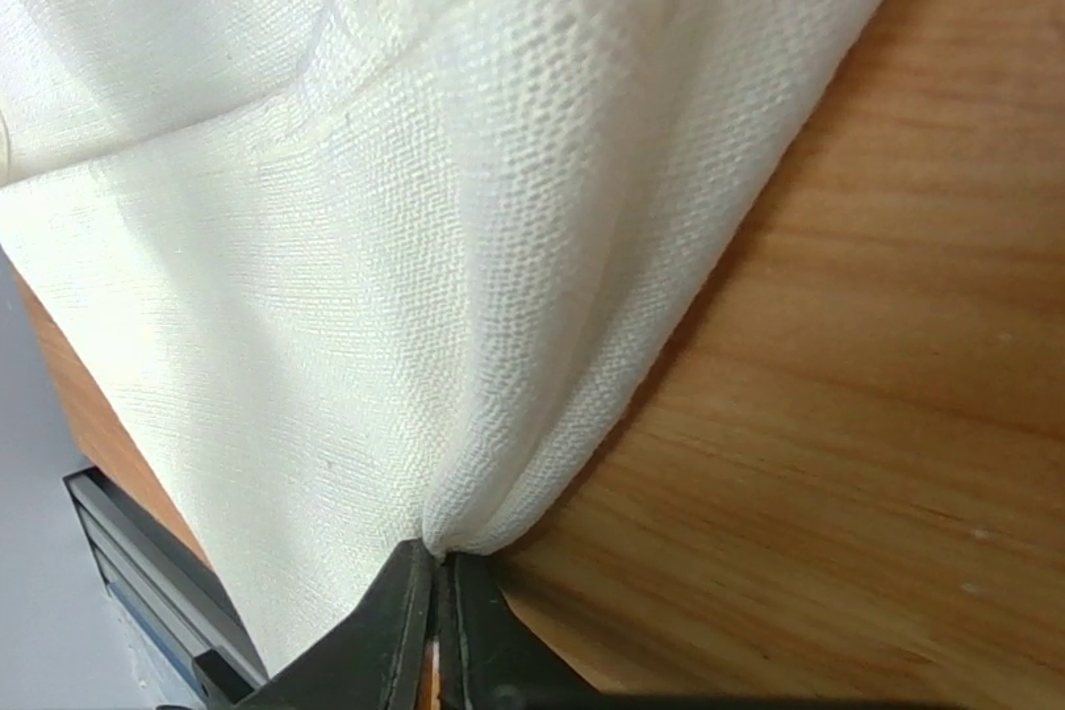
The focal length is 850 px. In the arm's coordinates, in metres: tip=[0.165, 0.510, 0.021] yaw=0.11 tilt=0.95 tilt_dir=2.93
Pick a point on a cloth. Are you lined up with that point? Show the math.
Cloth: at (397, 258)
Going straight down, the gripper lands at: (454, 557)
Gap right in the picture ~ -0.009 m
Gap up in the picture ~ 0.054 m
Picture right, in the arm's axes = (cos(yaw), sin(yaw)) = (cos(0.11), sin(0.11)) = (0.994, 0.110)
Picture up, in the arm's axes = (-sin(yaw), cos(yaw)) = (-0.110, 0.994)
Move = gap right * picture right + gap up * picture up = -0.009 * (0.994, 0.110) + 0.054 * (-0.110, 0.994) = (-0.015, 0.053) m
Target = tip + move = (0.165, 0.510) + (-0.015, 0.053) = (0.150, 0.563) m
Length of the move = sqrt((-0.015)**2 + 0.053**2) = 0.055 m
Lined up (within 0.02 m)? 0.055 >= 0.02, so no
